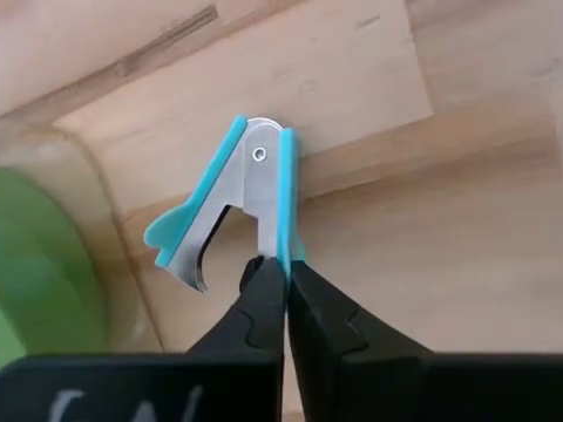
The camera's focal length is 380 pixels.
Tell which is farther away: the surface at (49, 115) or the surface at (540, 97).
the surface at (49, 115)
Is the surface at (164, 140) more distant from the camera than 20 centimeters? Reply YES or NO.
NO
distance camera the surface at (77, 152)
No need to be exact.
15 centimeters
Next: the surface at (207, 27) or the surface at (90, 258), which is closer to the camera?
the surface at (207, 27)
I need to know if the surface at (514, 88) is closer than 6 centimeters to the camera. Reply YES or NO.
NO
